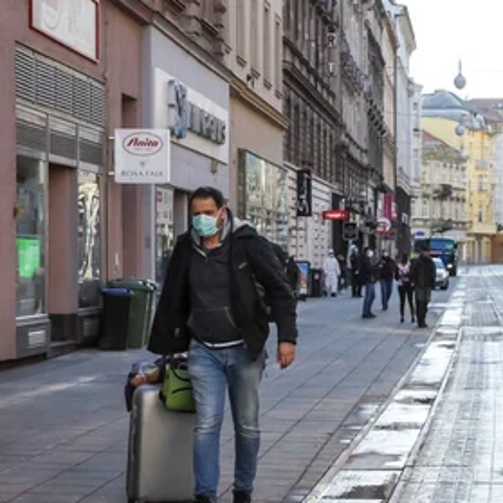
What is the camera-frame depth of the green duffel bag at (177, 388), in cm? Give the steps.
Edge pixels: (175, 356), (184, 413)
Physical size across the line of sight ≈ 32.0 cm
Size in pixels = √((184 − 175)² + (413 − 356)²) = 58 px
Focal length ≈ 1460 px
Distance from the camera = focal length × physical size ÷ size in pixels = 1460 × 32.0 ÷ 58 = 805.5 cm
